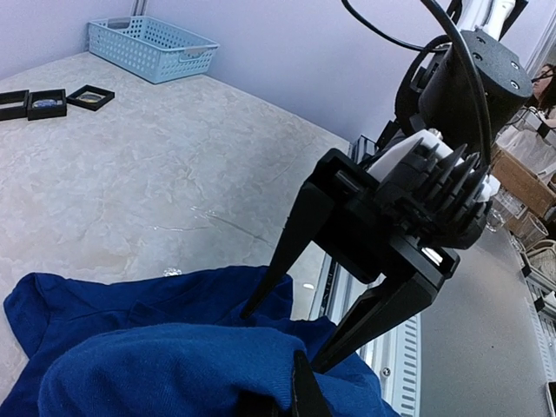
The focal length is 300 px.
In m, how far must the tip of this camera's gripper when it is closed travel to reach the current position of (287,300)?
0.202

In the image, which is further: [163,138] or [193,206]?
[163,138]

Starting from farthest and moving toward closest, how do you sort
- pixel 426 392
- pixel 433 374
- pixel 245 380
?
pixel 433 374
pixel 426 392
pixel 245 380

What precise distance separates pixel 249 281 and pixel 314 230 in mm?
163

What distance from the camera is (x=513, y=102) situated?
0.125 metres

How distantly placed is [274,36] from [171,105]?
0.325 meters

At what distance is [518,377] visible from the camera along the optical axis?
320 mm

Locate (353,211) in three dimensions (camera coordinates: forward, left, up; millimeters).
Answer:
(155, -39, -3)

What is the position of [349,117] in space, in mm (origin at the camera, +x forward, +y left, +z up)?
(729, -181, 222)

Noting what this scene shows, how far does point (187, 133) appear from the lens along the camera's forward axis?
48.1 centimetres

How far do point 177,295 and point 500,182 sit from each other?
2.644 feet

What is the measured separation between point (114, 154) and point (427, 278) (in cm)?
40.3

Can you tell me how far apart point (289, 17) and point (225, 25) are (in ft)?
0.570

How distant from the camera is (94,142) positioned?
38.2cm

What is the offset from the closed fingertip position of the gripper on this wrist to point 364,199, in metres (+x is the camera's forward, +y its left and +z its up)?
(0.065, -0.046, 0.056)

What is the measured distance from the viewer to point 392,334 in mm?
321

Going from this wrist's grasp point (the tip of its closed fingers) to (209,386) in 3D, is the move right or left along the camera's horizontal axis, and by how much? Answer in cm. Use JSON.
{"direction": "left", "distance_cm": 1.6}

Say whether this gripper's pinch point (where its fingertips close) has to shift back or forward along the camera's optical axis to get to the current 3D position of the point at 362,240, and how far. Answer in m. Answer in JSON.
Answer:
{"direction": "forward", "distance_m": 0.069}

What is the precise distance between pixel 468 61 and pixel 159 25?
2.800 feet

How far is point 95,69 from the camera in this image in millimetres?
547

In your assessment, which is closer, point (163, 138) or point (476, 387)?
point (476, 387)

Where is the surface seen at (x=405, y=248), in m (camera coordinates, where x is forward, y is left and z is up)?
(0.149, -0.067, -0.022)

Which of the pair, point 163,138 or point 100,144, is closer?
point 100,144

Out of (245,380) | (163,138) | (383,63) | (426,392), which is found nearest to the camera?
(245,380)

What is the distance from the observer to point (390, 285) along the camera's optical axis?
15.8 centimetres

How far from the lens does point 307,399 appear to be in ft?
0.206

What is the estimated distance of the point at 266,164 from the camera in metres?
0.494
